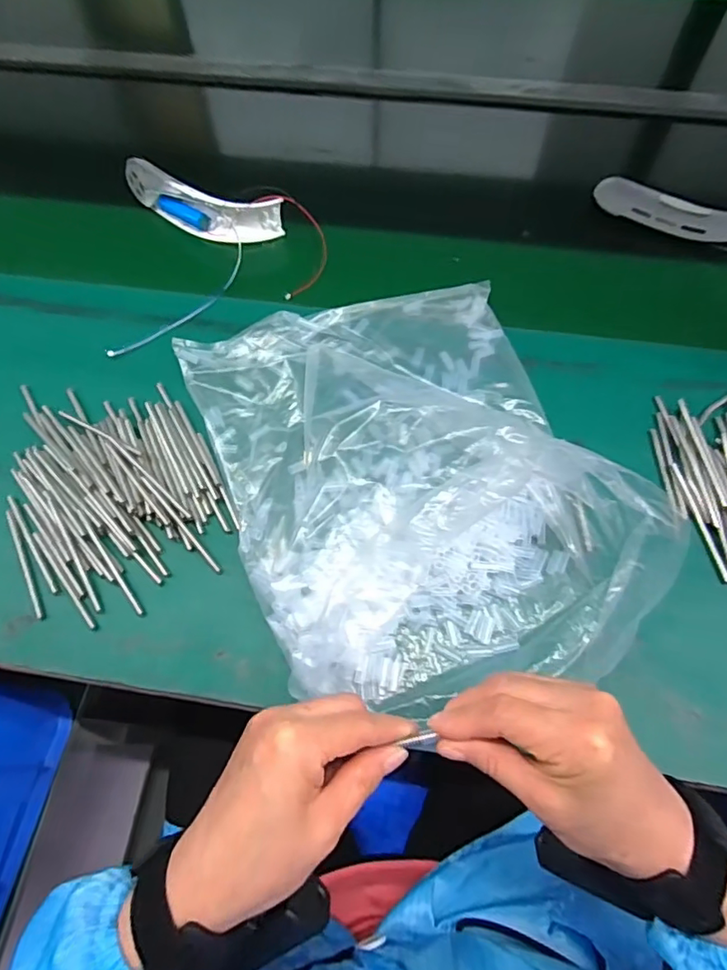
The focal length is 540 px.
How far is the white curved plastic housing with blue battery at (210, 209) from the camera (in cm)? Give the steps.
Endpoints: (128, 187), (284, 230)
Real size ≈ 18.5 cm
Size in pixels = √((284 − 128)² + (230 − 187)²) = 162 px
Depth = focal length × real size / size in pixels = 540 × 18.5 / 162 = 61.7 cm
